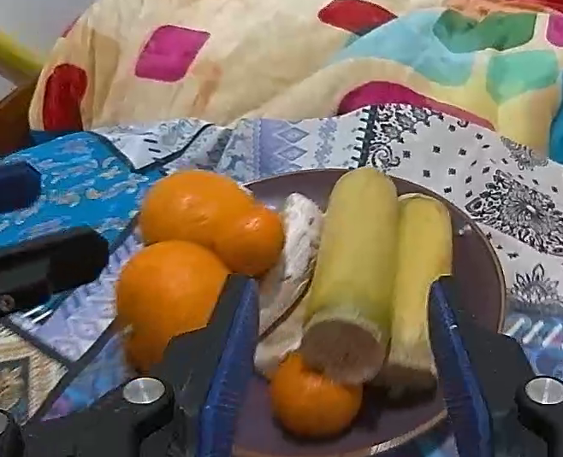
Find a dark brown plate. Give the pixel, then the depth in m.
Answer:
(483,272), 0.256 m

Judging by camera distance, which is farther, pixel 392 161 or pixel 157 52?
pixel 157 52

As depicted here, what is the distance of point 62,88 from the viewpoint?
2.377 feet

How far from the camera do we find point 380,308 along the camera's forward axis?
195mm

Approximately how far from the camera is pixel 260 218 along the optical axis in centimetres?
23.5

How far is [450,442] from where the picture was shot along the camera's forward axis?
210 mm

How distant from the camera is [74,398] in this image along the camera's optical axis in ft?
0.83

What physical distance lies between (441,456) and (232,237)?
0.436 ft

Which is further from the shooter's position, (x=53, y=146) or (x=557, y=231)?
(x=53, y=146)

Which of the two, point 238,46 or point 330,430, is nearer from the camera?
point 330,430

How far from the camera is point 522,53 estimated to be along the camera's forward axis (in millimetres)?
512

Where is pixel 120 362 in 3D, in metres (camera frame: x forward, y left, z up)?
(0.270, 0.087, -0.073)

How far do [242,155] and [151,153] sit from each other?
0.10 metres

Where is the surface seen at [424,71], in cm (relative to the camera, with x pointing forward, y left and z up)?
(48.4, -13.8, 15.2)

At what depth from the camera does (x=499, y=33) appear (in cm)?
56.5

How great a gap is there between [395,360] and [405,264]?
0.05 m

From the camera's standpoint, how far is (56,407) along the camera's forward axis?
0.25m

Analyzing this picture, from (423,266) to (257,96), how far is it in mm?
361
